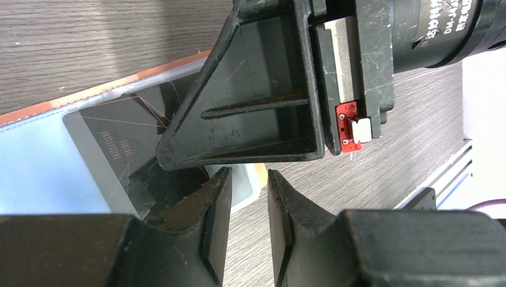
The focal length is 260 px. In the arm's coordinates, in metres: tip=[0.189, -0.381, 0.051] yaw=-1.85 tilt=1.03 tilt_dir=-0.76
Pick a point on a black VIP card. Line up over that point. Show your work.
Black VIP card: pixel (127, 122)
Where the gripper would land: (218, 171)
Error right in the image ≈ -0.058 m
Error up in the image ≈ 0.030 m
Image right, in the arm's axes = (cos(yaw), sin(yaw)) = (cos(-1.85), sin(-1.85)) = (-0.276, -0.961)
Image up, in the arm's axes = (-sin(yaw), cos(yaw)) = (0.961, -0.276)
Move = error right × image right + error up × image up = -0.058 × (-0.276, -0.961) + 0.030 × (0.961, -0.276) = (0.045, 0.047) m
New position = tip + move = (0.189, -0.381) + (0.045, 0.047) = (0.234, -0.334) m
Length of the move = √(0.045² + 0.047²) = 0.065 m
Already lined up (within 0.02 m)? 0.065 ≥ 0.02, so no
